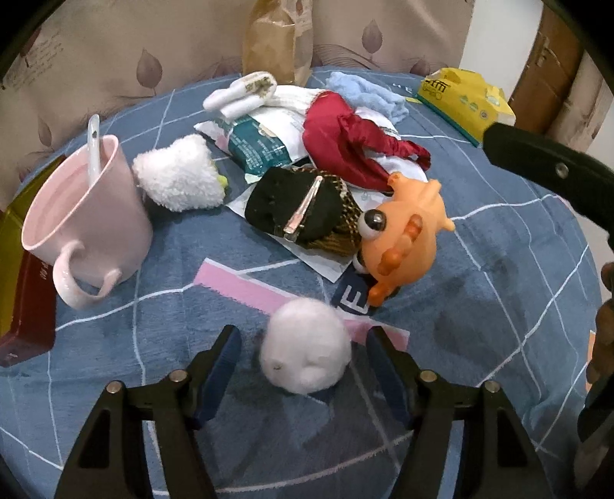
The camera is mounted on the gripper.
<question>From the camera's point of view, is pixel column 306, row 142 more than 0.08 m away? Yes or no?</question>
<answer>Yes</answer>
